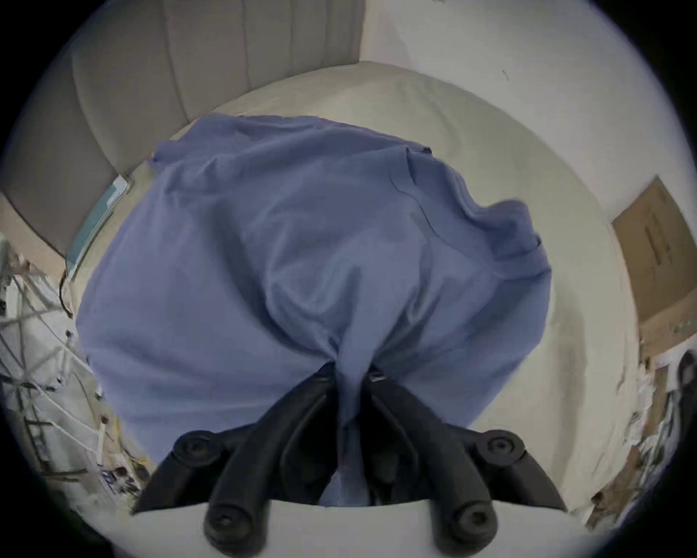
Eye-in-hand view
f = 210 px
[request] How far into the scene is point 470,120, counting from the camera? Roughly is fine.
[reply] 30 centimetres
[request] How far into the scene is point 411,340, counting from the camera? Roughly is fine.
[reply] 13 centimetres
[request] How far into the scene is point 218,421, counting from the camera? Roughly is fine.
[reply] 9 centimetres
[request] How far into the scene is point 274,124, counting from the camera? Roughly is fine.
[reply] 19 centimetres
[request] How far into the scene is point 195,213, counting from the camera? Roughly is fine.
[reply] 13 centimetres
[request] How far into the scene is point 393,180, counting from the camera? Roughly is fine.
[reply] 17 centimetres
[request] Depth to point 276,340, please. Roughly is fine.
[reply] 11 centimetres
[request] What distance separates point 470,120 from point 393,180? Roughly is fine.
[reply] 36 centimetres
